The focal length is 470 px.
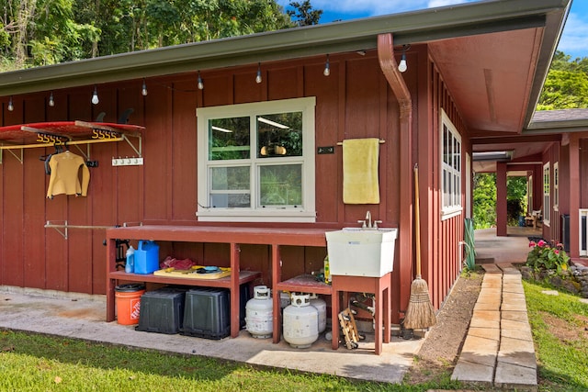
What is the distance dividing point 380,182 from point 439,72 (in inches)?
60.5

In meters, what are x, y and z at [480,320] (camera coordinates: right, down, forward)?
(1.79, 1.20, 4.53)

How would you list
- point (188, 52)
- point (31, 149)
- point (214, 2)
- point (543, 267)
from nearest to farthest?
point (188, 52) < point (31, 149) < point (543, 267) < point (214, 2)

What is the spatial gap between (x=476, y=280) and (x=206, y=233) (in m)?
4.55

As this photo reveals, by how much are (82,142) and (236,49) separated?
244 centimetres

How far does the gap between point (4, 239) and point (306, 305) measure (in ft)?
15.1

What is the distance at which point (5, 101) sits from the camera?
631 cm

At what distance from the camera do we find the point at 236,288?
427 centimetres

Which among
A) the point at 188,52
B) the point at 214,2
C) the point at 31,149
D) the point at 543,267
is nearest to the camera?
the point at 188,52

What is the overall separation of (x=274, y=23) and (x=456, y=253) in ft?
41.9

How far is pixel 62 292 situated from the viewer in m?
5.89

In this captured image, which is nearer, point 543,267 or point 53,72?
point 53,72

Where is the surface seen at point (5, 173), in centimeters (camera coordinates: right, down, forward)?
(-385, -31, 632)

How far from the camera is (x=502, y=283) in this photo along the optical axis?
251 inches

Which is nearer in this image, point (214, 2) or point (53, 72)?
point (53, 72)

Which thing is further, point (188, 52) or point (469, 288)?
point (469, 288)

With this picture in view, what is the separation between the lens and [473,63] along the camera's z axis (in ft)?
15.1

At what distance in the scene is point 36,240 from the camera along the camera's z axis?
609cm

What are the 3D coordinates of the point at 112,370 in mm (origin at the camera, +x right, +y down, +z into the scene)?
(-1329, 1279, 3467)

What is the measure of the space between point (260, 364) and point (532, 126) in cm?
679

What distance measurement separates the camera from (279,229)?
14.9ft

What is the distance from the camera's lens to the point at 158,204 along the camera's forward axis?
534 cm

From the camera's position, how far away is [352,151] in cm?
438
